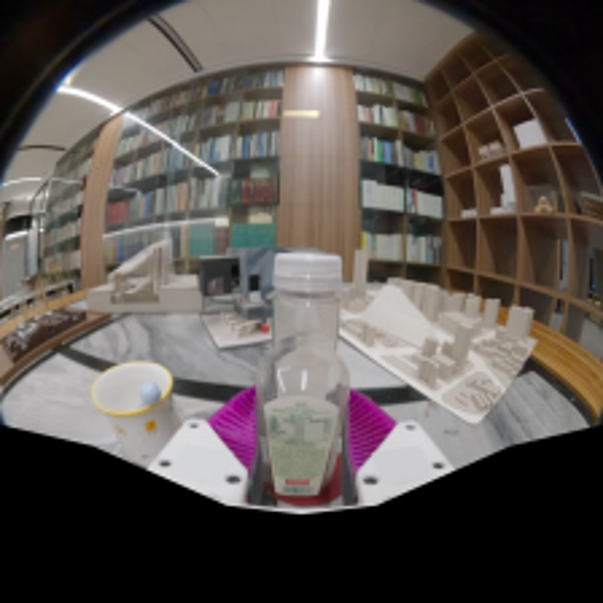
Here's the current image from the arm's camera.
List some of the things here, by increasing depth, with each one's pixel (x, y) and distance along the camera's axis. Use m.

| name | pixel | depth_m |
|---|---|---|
| white cup | [144, 434] | 0.150 |
| light blue ball | [149, 391] | 0.151 |
| white architectural model | [453, 348] | 0.374 |
| white architectural model | [227, 329] | 0.575 |
| white architectural model | [146, 281] | 0.696 |
| white architectural model | [353, 297] | 0.959 |
| wooden bookshelf | [195, 162] | 1.910 |
| wooden bookshelf | [405, 144] | 2.066 |

